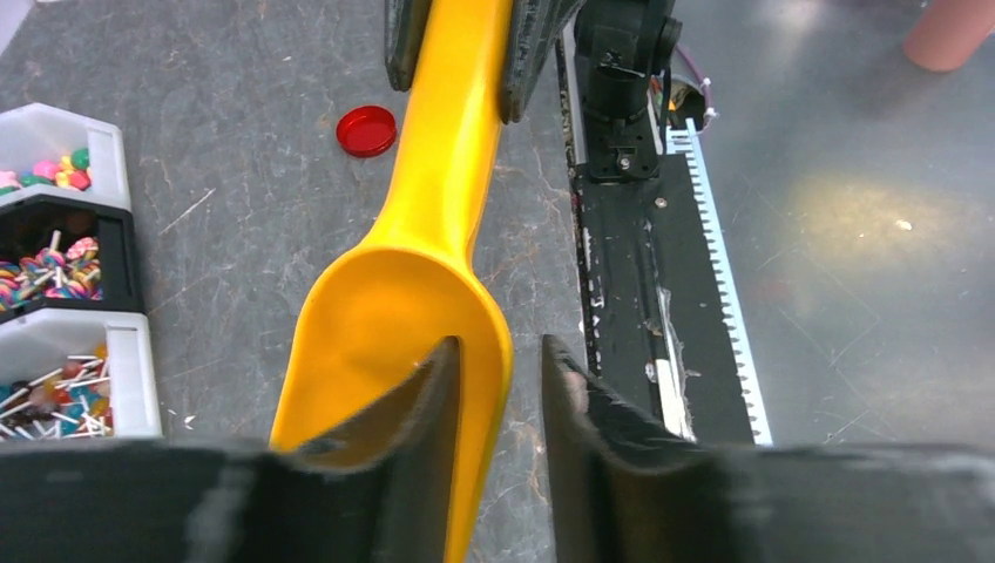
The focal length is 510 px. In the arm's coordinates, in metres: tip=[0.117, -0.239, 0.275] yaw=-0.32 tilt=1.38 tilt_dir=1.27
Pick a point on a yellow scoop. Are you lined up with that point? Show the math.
Yellow scoop: at (399, 296)
Going straight down, the gripper lands at: (498, 346)
Offset right in the picture ≈ -0.022 m
Offset up in the picture ≈ 0.004 m
Picture right, in the arm's axes = (cos(yaw), sin(yaw)) = (cos(-0.32), sin(-0.32)) = (0.949, -0.315)
Picture up, in the arm's axes = (-sin(yaw), cos(yaw)) = (0.315, 0.949)
Move = offset right * picture right + offset up * picture up = -0.022 * (0.949, -0.315) + 0.004 * (0.315, 0.949) = (-0.020, 0.011) m
Goal = tip + move = (0.117, -0.239) + (-0.020, 0.011) = (0.097, -0.228) m
Length of the move = sqrt((-0.020)^2 + 0.011^2) = 0.023 m
Lined up (within 0.02 m)? 0.023 >= 0.02, so no
